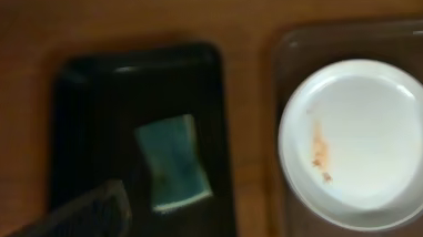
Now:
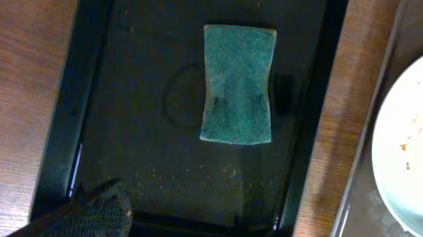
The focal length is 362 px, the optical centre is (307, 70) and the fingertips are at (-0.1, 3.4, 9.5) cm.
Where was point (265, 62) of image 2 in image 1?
[186, 138]
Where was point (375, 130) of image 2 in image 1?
[282, 157]
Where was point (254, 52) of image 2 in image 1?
[175, 134]
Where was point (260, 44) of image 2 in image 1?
[178, 127]
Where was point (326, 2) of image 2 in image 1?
[216, 84]
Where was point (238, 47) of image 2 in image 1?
[162, 134]
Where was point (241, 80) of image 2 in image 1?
[170, 157]
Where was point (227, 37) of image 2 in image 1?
[153, 130]
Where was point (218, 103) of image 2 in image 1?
[159, 179]
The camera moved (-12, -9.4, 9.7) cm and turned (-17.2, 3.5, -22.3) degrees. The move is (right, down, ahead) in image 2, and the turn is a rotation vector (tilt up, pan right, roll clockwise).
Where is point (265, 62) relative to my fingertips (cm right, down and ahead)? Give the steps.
In image 1: (186, 138)
Lens distortion: small
Corrected for the turn = (186, 138) rotated by (17.2, -3.5, 22.3) degrees = (164, -26)
Parallax in x = 164 - 265 = -101 px
Pixels from centre = 164 - 307 = -143 px
Depth = (focal length × move right - pixels from centre × move ahead) / parallax = (362 × (-12) - (-143) × 9.7) / (-101) = (-4344 - (-1387.1)) / (-101) = -2956.9 / (-101) = 29.3 cm
Right of the camera = (x - centre x) × depth / focal length = (265 - 307) × 29.3 / 362 = -3.4 cm
Down from the camera = (y - centre y) × depth / focal length = (62 - 70) × 29.3 / 362 = -0.6 cm
Offset = (right, down, depth) - fingertips = (-3.4, -0.6, 29.3) - (-0.1, 3.4, 9.5) = (-3.3, -4.0, 19.8) cm
Is that point where the fingertips would close? no
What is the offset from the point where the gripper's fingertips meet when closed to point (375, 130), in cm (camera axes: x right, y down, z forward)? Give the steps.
In image 1: (282, 157)
Lens distortion: small
Corrected for the turn = (282, 157) rotated by (17.2, -3.5, 22.3) degrees = (251, 30)
Parallax in x = 251 - 375 = -124 px
Pixels from centre = 251 - 307 = -56 px
Depth = (focal length × move right - pixels from centre × move ahead) / parallax = (362 × (-12) - (-56) × 9.7) / (-124) = (-4344 - (-543.2)) / (-124) = -3800.8 / (-124) = 30.7 cm
Right of the camera = (x - centre x) × depth / focal length = (375 - 307) × 30.7 / 362 = 5.8 cm
Down from the camera = (y - centre y) × depth / focal length = (130 - 70) × 30.7 / 362 = 5.1 cm
Offset = (right, down, depth) - fingertips = (5.8, 5.1, 30.7) - (-0.1, 3.4, 9.5) = (5.9, 1.7, 21.2) cm
Is that point where the fingertips would close? no
